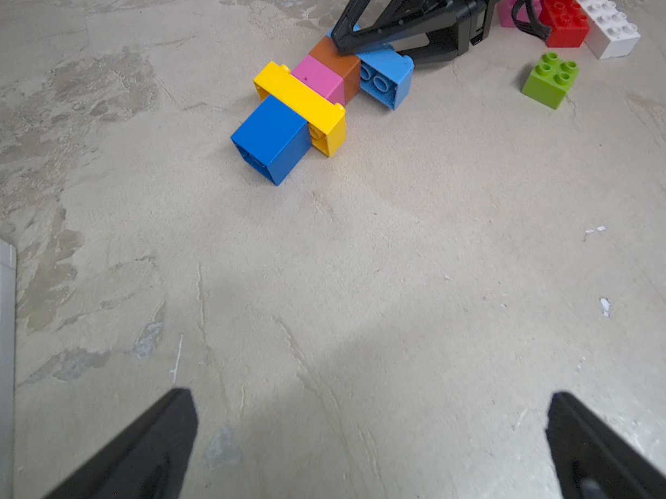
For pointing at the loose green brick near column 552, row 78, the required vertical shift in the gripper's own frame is up.
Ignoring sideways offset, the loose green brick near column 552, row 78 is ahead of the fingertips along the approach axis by 23 centimeters.
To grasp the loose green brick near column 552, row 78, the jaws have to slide right.
